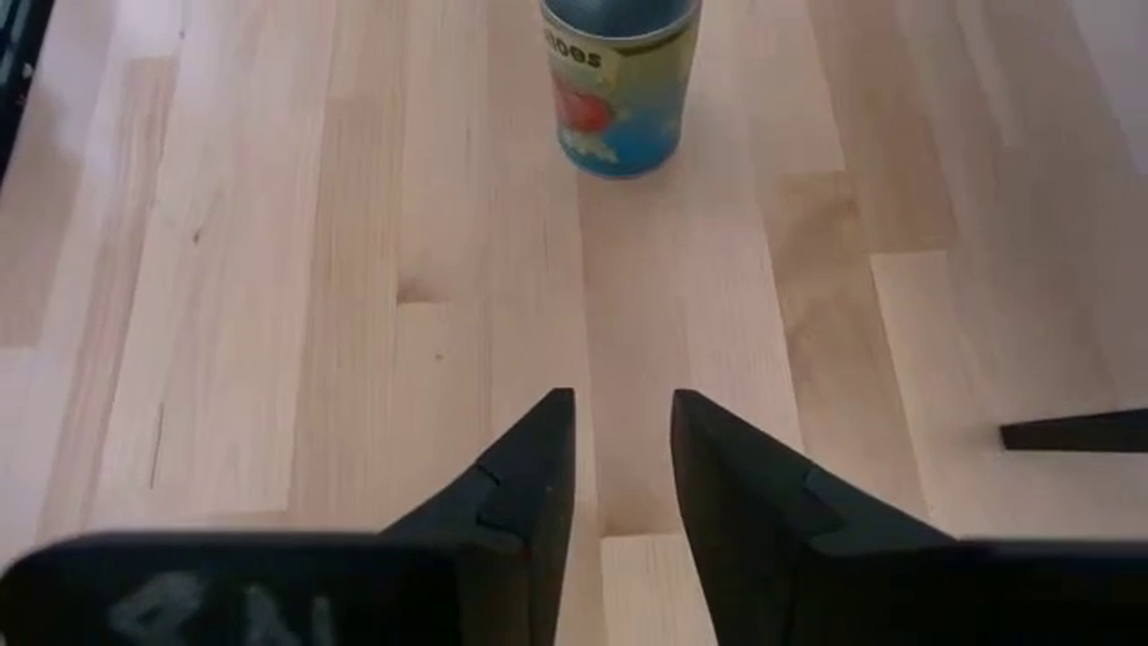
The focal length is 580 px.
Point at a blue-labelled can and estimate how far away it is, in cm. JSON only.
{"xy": [619, 42], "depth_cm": 21.9}
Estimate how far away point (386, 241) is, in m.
0.303
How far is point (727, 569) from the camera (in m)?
0.078
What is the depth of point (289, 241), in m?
0.306
